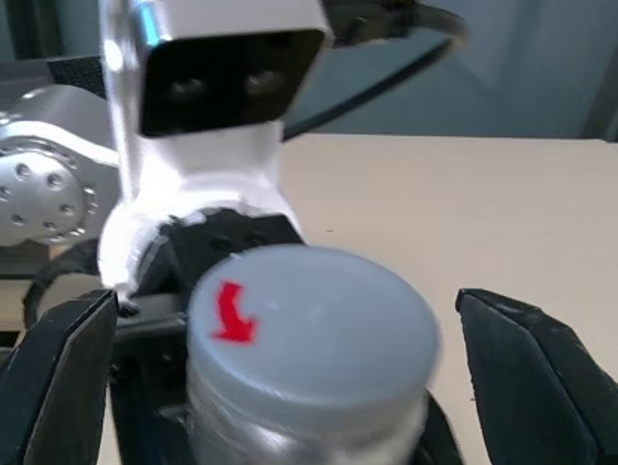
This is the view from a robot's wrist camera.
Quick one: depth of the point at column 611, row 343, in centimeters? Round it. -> 43 cm.
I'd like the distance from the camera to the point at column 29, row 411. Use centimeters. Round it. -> 8 cm.
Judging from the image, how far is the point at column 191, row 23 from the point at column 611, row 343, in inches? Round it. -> 16 in.
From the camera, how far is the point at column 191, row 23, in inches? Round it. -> 5 in.
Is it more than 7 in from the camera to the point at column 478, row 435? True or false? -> True.
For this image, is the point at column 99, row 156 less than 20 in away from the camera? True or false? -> True.
